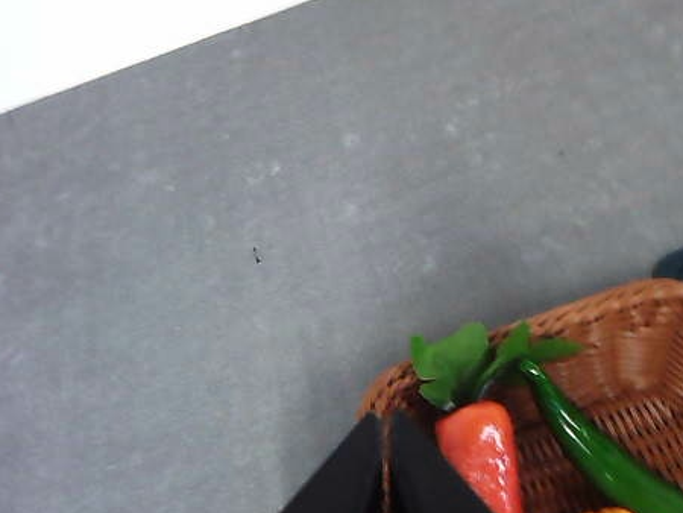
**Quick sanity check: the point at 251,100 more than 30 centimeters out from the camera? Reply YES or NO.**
YES.

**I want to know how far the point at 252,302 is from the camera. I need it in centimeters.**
Seen from the camera, the point at 252,302 lies at a depth of 50.4 centimeters.

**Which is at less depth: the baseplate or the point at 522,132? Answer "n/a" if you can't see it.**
n/a

